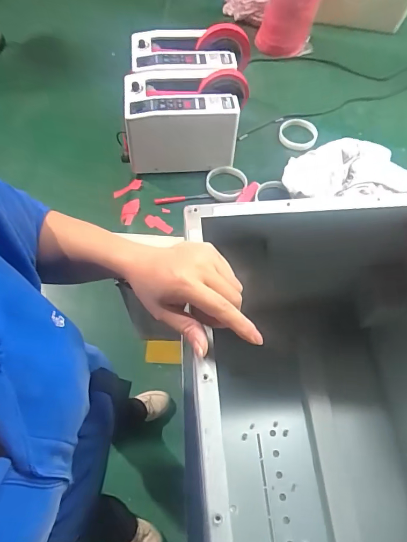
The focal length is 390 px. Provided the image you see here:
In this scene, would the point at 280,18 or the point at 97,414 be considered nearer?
the point at 97,414

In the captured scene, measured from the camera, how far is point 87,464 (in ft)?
1.533

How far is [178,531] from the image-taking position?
1.093 m

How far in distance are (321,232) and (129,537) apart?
1.080 metres

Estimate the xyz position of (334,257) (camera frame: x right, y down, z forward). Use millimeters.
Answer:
(167, -17, 492)

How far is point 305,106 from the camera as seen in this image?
0.939 metres

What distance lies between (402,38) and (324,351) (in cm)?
100.1

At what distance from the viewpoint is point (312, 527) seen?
1.719 ft

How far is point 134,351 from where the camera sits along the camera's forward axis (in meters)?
1.499

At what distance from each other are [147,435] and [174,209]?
788 mm

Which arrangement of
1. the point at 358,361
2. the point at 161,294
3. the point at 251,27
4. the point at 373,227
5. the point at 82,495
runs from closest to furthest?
the point at 161,294 → the point at 373,227 → the point at 82,495 → the point at 358,361 → the point at 251,27

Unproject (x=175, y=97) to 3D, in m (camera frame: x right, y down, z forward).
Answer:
(-0.052, -0.322, 0.715)

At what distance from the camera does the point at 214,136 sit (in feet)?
2.452

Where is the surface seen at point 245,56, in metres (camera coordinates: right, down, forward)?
(0.091, -0.465, 0.835)

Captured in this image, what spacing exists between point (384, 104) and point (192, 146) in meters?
0.515

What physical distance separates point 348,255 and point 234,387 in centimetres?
27.4

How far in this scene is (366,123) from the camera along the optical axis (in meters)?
0.920

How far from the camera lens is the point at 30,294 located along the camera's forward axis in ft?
0.979

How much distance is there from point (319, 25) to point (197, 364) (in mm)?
1163

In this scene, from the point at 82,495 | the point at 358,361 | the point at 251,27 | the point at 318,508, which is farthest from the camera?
the point at 251,27

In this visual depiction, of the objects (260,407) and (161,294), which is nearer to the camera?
(161,294)

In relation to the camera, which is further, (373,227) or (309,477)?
(309,477)

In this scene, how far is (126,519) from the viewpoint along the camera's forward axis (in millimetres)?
1092
